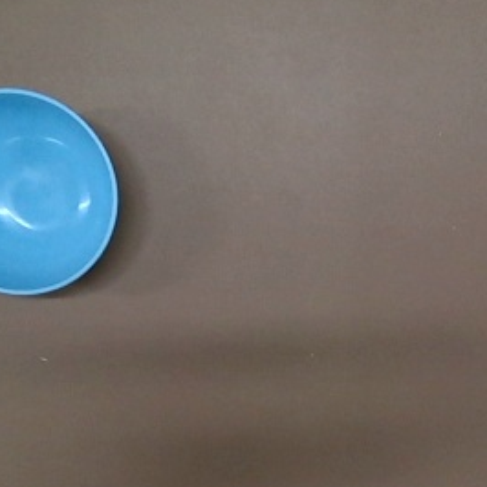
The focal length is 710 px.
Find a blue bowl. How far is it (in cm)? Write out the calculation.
Position in the image: (13, 174)
Edge pixels: (15, 90), (15, 293)
Apparent span = 293 - 90 = 203 px
Physical span ≈ 13.5 cm
Depth = focal length * physical span / apparent span = 710 * 13.5 / 203 = 47.2 cm
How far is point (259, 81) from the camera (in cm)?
50.8
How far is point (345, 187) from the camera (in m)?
0.526
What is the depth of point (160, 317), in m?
0.541
